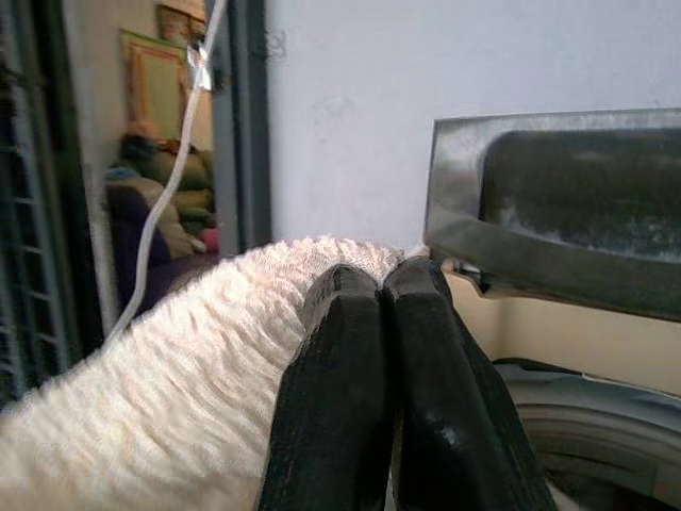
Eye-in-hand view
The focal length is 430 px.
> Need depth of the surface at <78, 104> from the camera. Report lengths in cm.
110.4 centimetres
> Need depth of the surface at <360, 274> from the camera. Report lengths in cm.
9.0 centimetres
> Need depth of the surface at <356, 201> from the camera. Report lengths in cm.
67.9 centimetres
